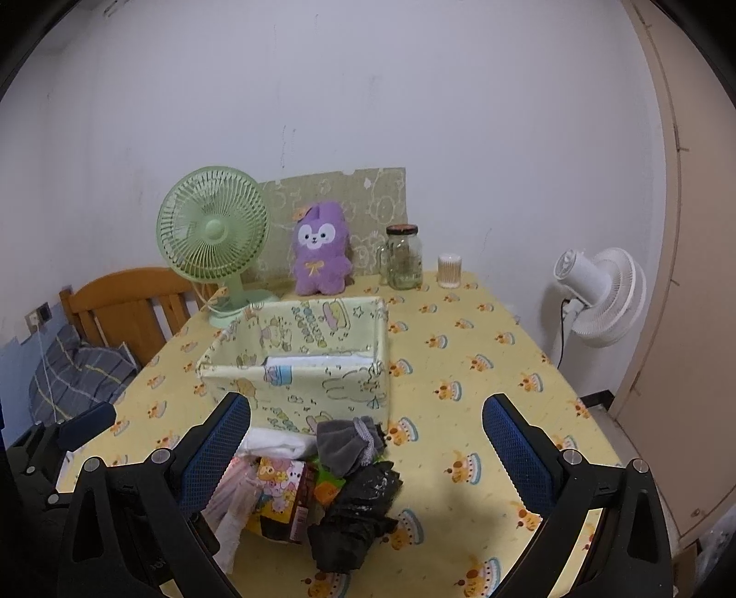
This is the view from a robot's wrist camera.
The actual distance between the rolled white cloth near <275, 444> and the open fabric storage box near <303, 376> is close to 0.066 m.
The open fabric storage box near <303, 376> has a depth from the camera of 0.246 m.
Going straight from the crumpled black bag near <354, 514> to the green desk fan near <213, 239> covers 0.452 m.
